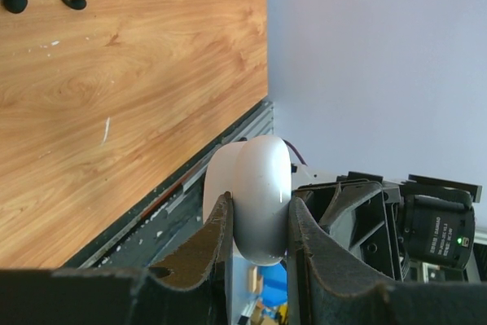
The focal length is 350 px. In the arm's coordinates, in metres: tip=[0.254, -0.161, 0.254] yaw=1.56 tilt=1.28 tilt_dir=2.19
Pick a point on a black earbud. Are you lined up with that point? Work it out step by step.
Black earbud: at (15, 1)
Spot straight below the gripper: (222, 193)
Gap right in the picture ~ 0.078 m, ignoring height (the point only appears left of the landing spot because of the viewpoint)
Gap up in the picture ~ 0.096 m
Picture right, in the arm's axes = (cos(yaw), sin(yaw)) = (cos(1.56), sin(1.56)) = (0.011, 1.000)
Picture up, in the arm's axes = (-sin(yaw), cos(yaw)) = (-1.000, 0.011)
Move = gap right * picture right + gap up * picture up = 0.078 * (0.011, 1.000) + 0.096 * (-1.000, 0.011) = (-0.095, 0.079) m
Target = tip + move = (0.254, -0.161) + (-0.095, 0.079) = (0.159, -0.082) m
Distance to move = sqrt((-0.095)**2 + 0.079**2) = 0.124 m
Lined up (within 0.02 m)? 0.124 >= 0.02, so no
